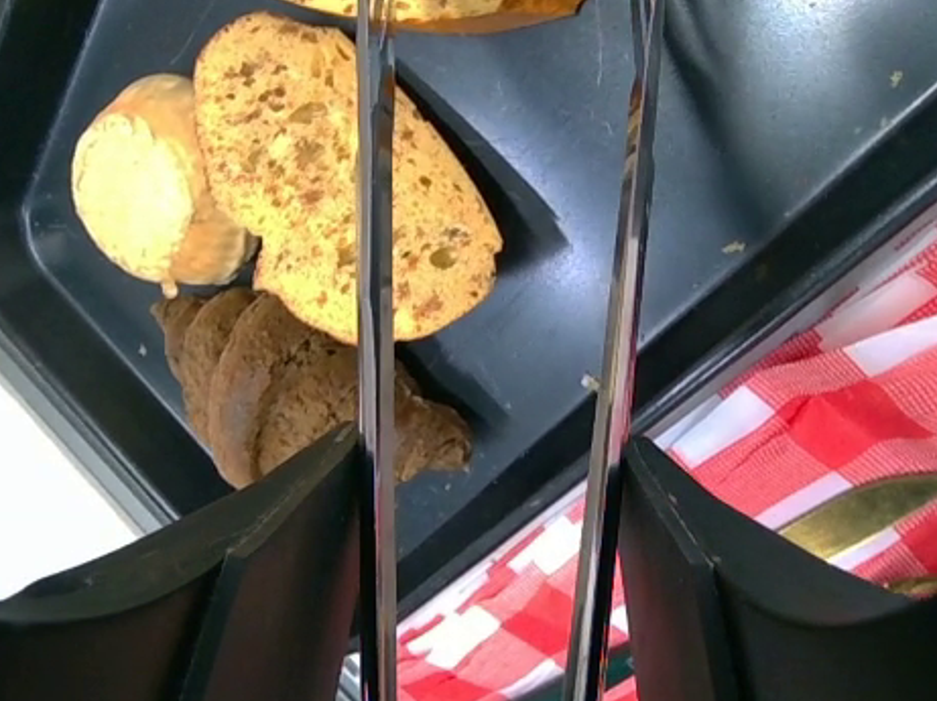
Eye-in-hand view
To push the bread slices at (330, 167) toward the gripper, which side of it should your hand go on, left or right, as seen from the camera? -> left
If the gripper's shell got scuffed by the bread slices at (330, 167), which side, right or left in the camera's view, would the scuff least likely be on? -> right
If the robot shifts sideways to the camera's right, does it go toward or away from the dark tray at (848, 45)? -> toward
